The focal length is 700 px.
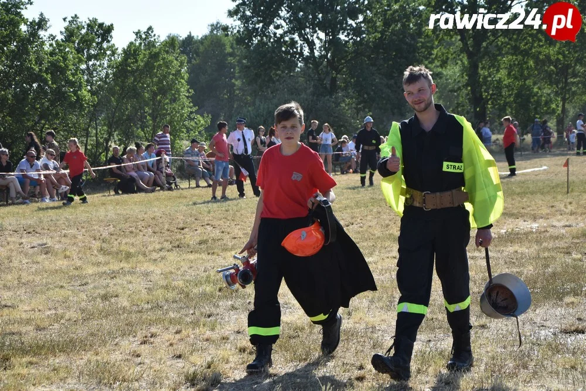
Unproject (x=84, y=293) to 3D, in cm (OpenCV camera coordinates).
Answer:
(-229, 108, 770)

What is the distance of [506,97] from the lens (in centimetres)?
4831

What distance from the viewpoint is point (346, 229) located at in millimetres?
11820

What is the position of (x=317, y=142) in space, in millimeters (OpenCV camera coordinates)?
(871, -1844, 24438)

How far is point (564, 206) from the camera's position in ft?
44.6

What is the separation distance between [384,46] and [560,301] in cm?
4301

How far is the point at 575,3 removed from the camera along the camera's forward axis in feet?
153

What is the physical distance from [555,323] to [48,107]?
73.7ft

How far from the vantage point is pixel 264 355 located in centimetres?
477

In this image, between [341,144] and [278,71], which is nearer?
[341,144]

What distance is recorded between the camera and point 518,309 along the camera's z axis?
472 centimetres

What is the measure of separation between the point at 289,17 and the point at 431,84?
4351cm

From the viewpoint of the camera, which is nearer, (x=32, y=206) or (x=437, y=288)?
(x=437, y=288)

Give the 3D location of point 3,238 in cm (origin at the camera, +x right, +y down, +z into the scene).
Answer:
(-473, 71, 1143)

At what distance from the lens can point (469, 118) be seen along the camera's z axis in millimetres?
50250

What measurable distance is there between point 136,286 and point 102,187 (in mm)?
18053

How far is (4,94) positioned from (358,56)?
94.1 feet

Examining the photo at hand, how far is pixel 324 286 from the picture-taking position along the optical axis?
486cm

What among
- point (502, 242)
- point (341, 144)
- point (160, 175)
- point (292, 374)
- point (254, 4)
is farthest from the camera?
point (254, 4)

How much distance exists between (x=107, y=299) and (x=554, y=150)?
4103 centimetres

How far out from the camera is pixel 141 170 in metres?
21.1

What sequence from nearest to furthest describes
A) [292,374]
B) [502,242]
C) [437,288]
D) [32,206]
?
[292,374] → [437,288] → [502,242] → [32,206]

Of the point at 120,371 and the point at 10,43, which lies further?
the point at 10,43
